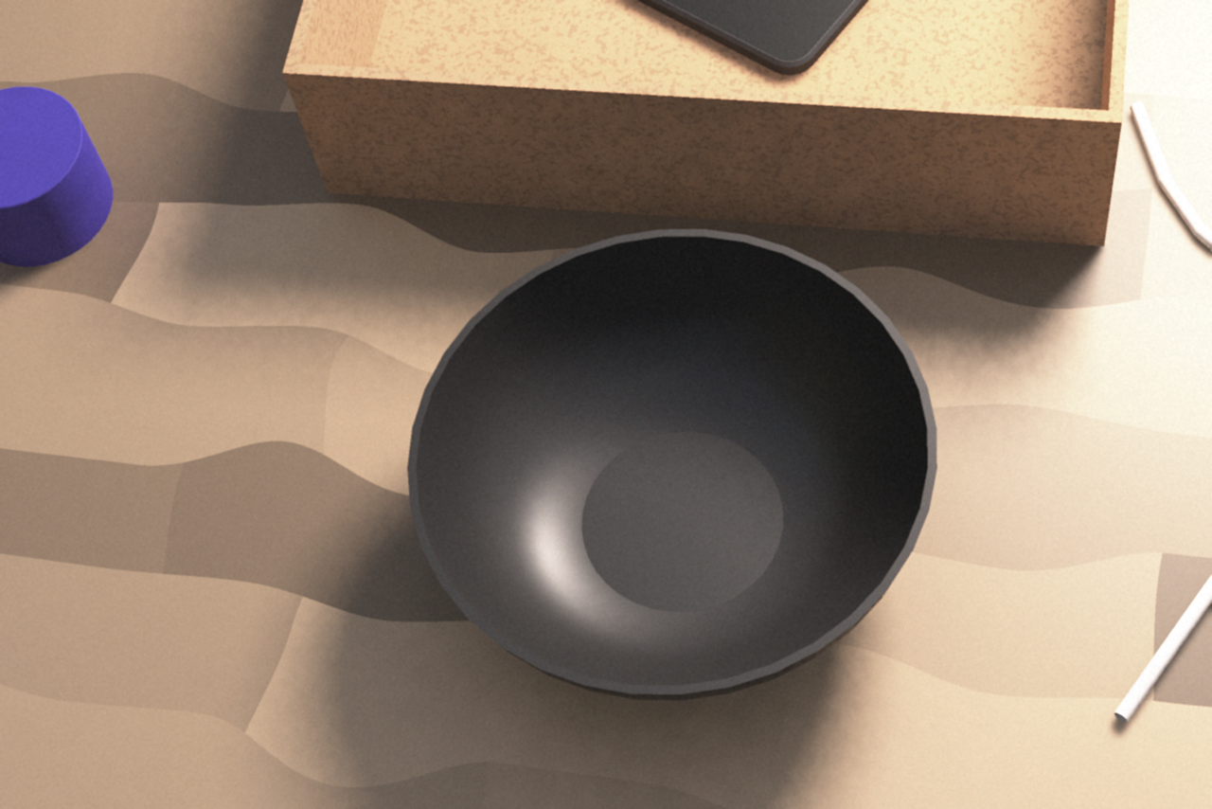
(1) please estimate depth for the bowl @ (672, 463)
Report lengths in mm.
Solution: 795mm
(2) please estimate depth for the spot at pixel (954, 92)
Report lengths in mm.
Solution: 865mm
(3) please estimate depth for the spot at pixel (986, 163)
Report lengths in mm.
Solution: 794mm
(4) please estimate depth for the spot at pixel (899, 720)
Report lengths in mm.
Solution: 741mm
